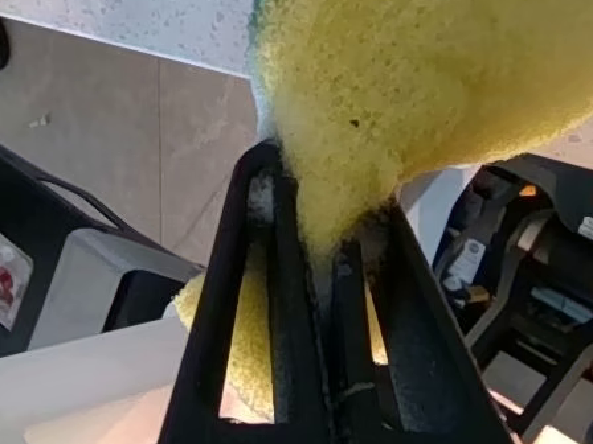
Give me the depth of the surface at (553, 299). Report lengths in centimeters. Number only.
104.3

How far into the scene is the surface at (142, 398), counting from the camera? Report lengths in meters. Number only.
0.374

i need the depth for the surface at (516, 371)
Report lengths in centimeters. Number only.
102.3

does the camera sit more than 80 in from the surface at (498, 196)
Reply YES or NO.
NO

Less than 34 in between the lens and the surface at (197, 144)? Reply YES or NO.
NO

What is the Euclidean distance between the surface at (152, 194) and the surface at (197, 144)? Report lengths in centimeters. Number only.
19.1

